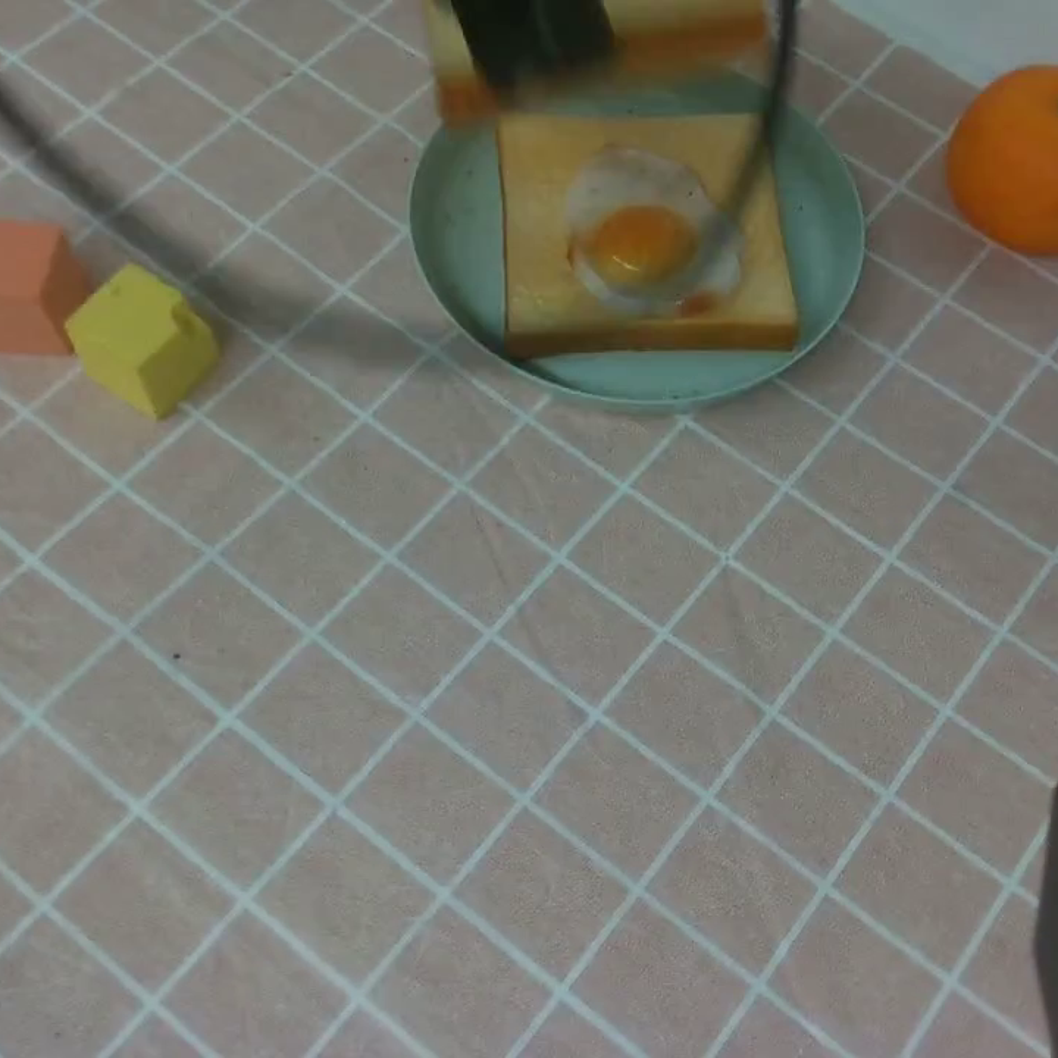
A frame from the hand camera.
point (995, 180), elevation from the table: 34 millimetres
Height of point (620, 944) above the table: 0 millimetres
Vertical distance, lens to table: 437 millimetres
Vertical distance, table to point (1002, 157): 42 millimetres
